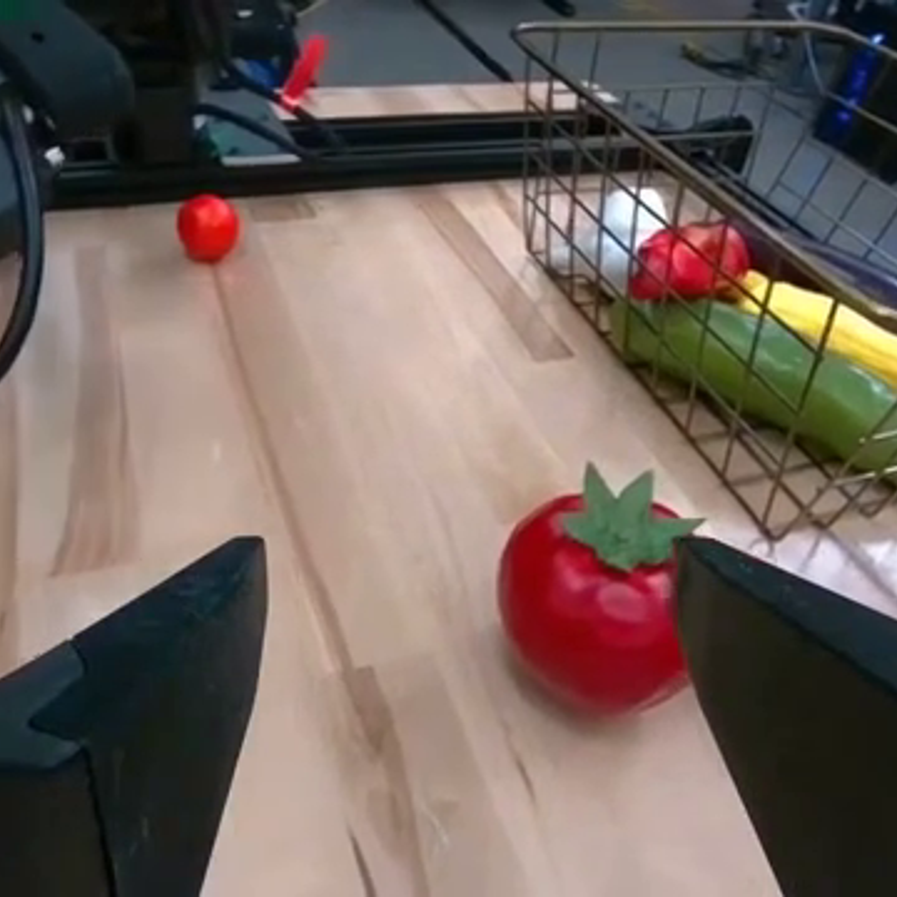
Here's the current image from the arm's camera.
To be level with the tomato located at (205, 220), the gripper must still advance 35 centimeters.
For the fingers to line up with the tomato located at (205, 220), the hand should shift 12 centimeters to the left.
